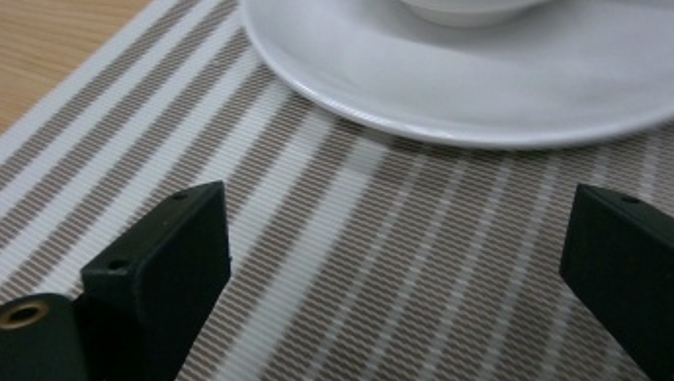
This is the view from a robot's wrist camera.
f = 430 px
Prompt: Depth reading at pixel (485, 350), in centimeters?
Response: 10.2 centimeters

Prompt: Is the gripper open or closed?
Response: open

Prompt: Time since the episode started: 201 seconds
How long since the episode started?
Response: 201 seconds

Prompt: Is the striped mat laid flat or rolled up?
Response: laid flat

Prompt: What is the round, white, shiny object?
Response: a plate

